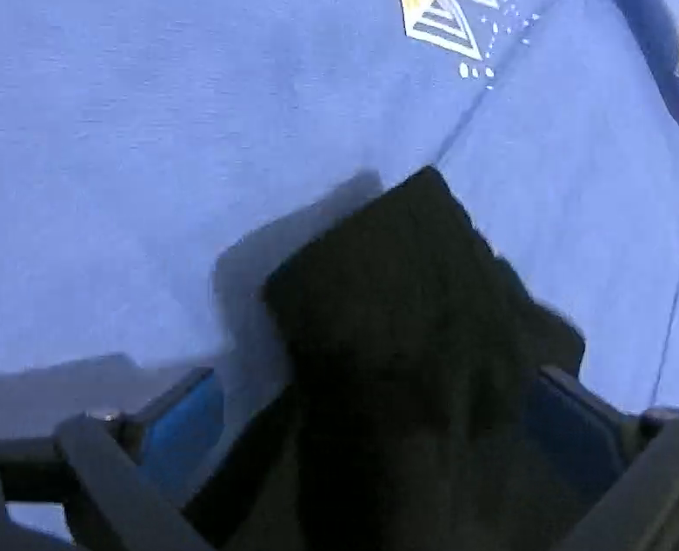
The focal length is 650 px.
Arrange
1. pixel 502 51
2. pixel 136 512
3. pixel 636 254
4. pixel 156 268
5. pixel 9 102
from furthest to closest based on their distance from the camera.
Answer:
pixel 636 254 > pixel 502 51 > pixel 156 268 > pixel 9 102 > pixel 136 512

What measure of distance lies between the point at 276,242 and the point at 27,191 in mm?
81

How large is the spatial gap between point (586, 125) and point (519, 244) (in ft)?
0.409

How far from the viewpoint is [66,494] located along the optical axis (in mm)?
85

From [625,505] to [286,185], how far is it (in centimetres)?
16.4

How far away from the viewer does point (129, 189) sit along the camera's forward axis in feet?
0.587

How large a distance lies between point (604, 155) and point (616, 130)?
38mm

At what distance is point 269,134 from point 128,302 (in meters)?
0.076

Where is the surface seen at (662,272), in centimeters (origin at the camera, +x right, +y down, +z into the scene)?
(23.1, 0.0, 42.6)

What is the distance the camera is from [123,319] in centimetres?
17.2

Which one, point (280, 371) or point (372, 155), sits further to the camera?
point (372, 155)

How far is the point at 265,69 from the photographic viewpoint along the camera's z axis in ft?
0.708

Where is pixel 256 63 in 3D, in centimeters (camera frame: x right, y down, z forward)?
(-2.9, -7.2, 21.3)

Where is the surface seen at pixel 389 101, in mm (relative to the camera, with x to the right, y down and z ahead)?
(20, -70, 254)

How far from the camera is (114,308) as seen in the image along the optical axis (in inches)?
6.74

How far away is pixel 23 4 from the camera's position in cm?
16.2

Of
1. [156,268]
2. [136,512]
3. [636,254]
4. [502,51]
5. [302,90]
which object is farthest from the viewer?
[636,254]

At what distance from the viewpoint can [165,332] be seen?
18.0cm

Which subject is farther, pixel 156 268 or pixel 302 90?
pixel 302 90

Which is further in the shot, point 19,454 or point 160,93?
point 160,93

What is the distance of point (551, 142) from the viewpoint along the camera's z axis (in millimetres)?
341

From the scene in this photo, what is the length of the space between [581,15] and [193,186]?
13.31 inches

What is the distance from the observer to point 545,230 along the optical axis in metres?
0.322
